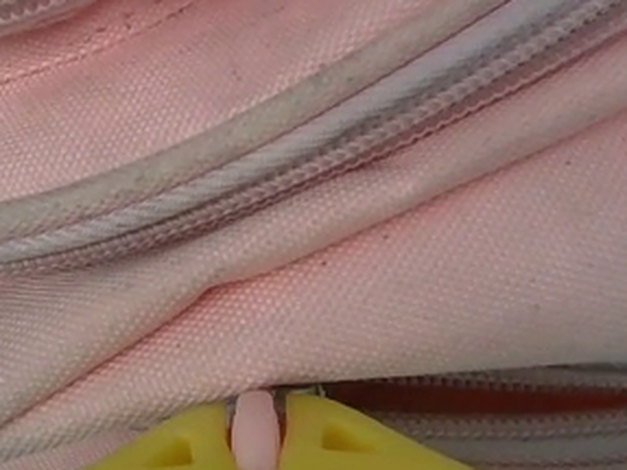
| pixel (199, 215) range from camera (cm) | 10.1 |
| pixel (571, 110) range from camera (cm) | 10.4 |
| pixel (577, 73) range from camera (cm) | 10.4 |
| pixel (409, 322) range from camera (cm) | 10.9 |
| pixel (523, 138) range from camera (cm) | 10.5 |
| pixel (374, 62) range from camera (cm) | 9.6 |
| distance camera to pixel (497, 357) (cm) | 11.3 |
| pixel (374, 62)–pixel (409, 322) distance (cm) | 3.3 |
